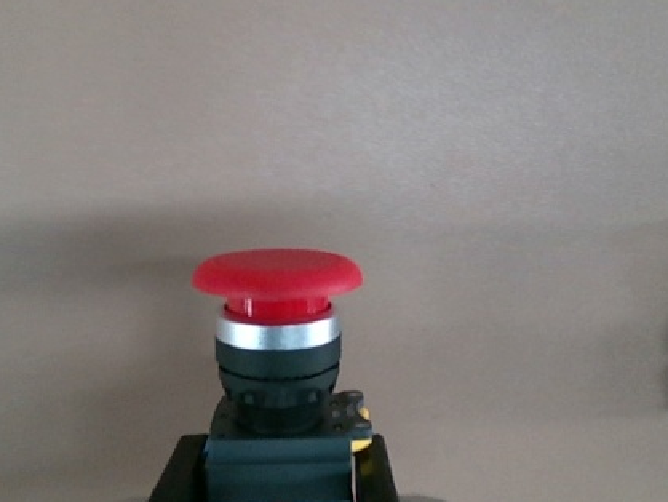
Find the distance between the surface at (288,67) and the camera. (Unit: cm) 23.2 centimeters from the camera.
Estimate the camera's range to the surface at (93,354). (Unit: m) Somewhere near 0.241 meters.
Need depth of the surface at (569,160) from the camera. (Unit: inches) Around 9.5 inches.
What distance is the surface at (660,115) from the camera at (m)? It's 0.242 meters away.
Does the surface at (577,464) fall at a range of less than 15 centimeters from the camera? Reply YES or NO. NO
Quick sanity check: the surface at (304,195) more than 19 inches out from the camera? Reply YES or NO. NO
